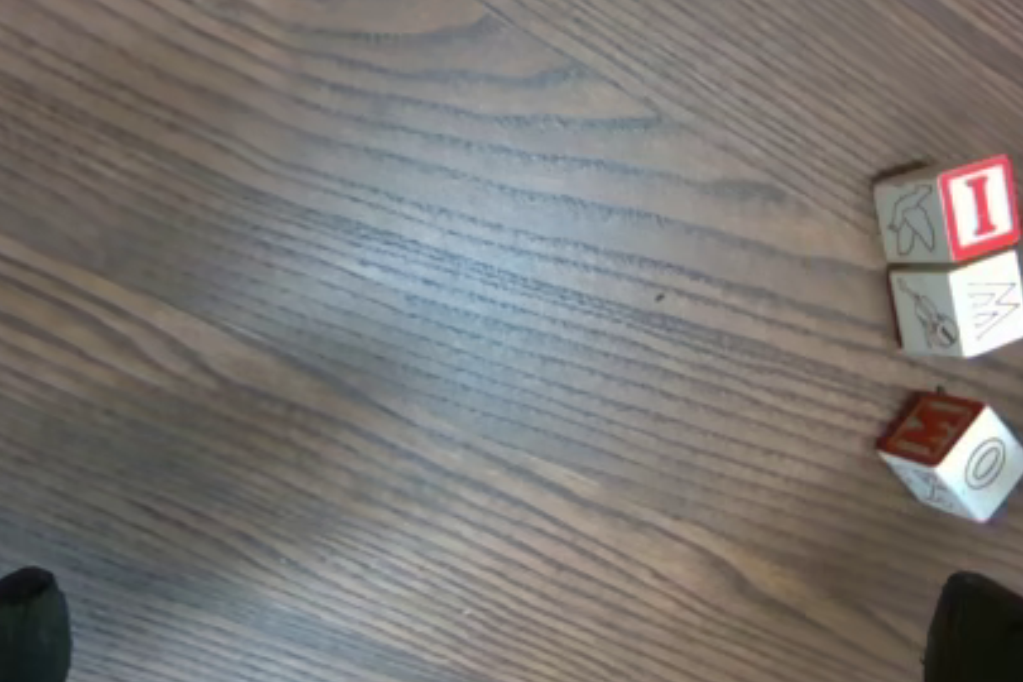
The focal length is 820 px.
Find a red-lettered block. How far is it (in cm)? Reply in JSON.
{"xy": [951, 450], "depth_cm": 27.5}
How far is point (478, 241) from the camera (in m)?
0.257
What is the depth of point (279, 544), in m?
0.246
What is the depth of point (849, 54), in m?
0.290
